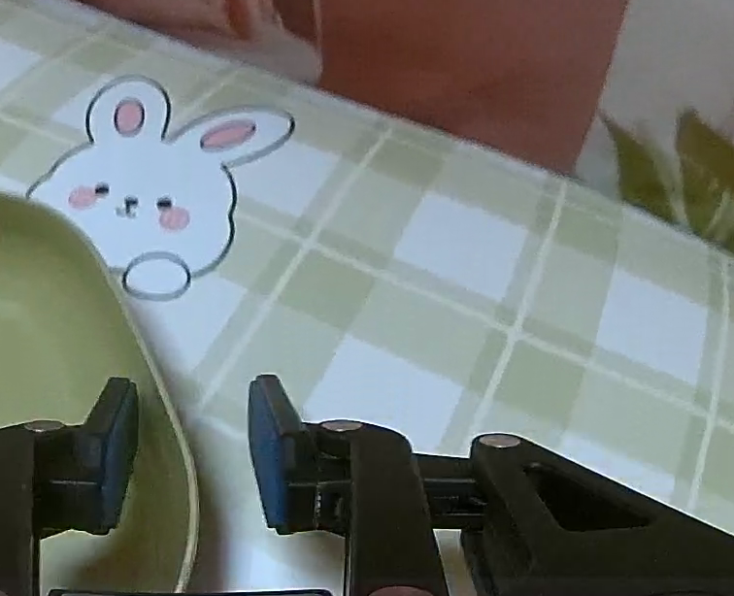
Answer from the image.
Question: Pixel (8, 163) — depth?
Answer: 0.229 m

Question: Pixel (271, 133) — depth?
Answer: 0.246 m

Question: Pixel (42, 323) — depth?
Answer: 0.175 m

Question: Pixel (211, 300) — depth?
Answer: 0.207 m

